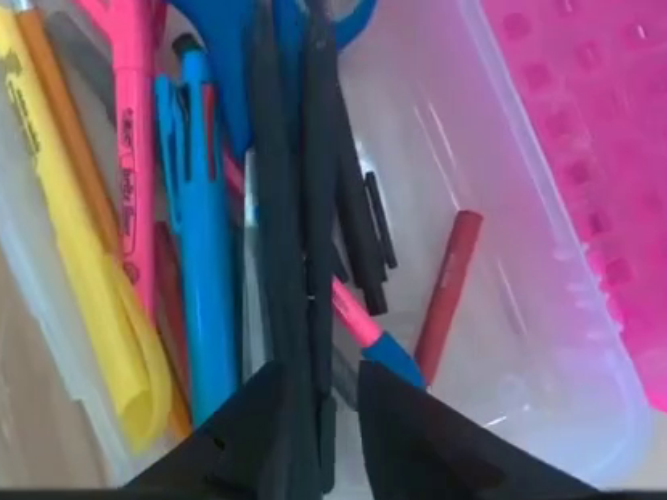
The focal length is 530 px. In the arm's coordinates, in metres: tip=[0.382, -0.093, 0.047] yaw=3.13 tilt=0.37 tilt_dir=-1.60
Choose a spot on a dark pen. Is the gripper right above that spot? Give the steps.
Dark pen: pixel (317, 241)
Spot straight below the gripper: (311, 362)
Offset right in the picture ≈ 0.001 m
Offset up in the picture ≈ 0.033 m
Picture right, in the arm's axes = (cos(yaw), sin(yaw)) = (cos(3.13), sin(3.13)) = (-1.000, 0.012)
Picture up, in the arm's axes = (-sin(yaw), cos(yaw)) = (-0.012, -1.000)
Move = offset right × picture right + offset up × picture up = 0.001 × (-1.000, 0.012) + 0.033 × (-0.012, -1.000) = (-0.001, -0.033) m
Target = tip + move = (0.382, -0.093) + (-0.001, -0.033) = (0.381, -0.126) m
Distance to move = √((-0.001)² + (-0.033)²) = 0.033 m
Lined up (within 0.02 m)? 0.033 ≥ 0.02, so no
